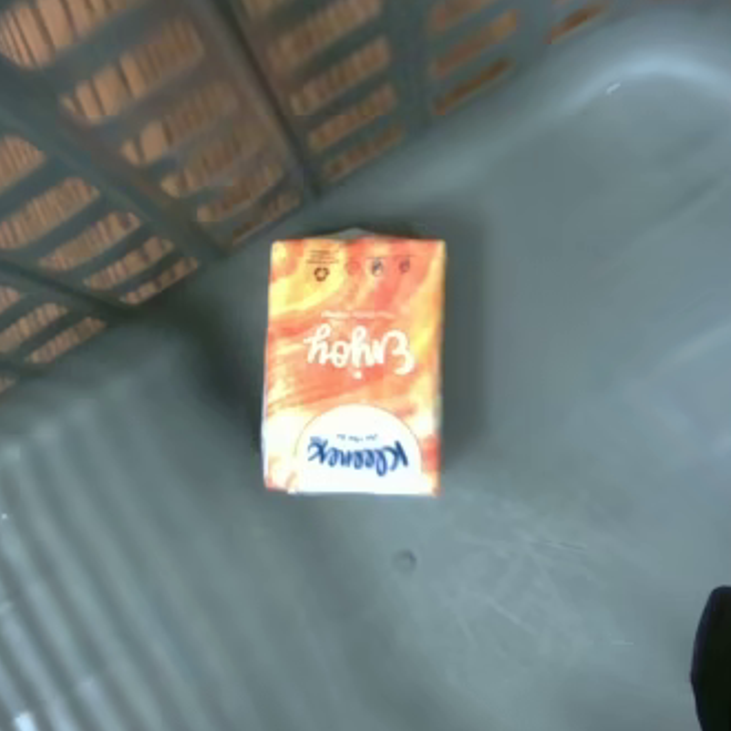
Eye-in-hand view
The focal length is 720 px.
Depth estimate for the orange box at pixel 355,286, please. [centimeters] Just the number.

20.9

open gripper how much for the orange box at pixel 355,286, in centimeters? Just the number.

5.0

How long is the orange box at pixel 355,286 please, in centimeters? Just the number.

7.3

